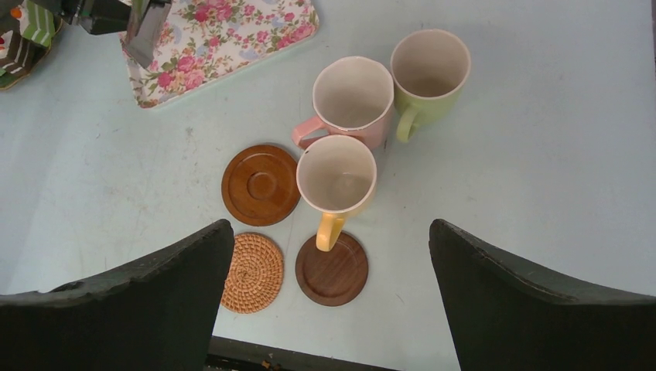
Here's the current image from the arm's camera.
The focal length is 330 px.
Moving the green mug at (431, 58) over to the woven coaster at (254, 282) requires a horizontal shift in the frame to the left.
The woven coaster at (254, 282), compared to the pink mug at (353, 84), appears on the left side in the image.
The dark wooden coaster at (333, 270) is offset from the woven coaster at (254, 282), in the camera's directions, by 4 in right, 1 in up and 0 in back.
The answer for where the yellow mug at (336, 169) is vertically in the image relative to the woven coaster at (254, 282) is up.
